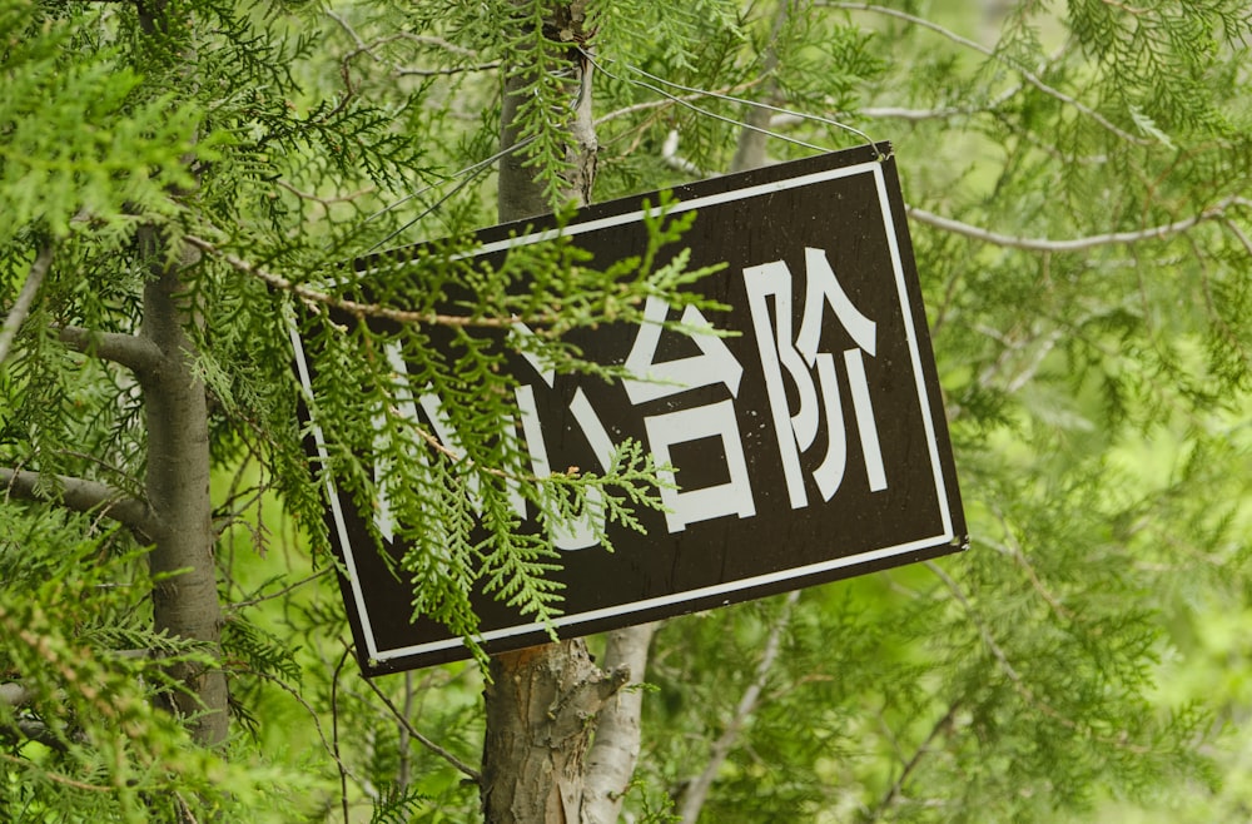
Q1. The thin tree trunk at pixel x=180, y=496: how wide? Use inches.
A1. 1.6

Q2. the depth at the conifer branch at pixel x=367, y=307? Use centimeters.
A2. 84.4

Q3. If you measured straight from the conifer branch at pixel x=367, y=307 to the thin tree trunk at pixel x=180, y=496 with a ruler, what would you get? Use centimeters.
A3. 30.6

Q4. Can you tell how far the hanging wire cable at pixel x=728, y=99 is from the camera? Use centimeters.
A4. 110.7

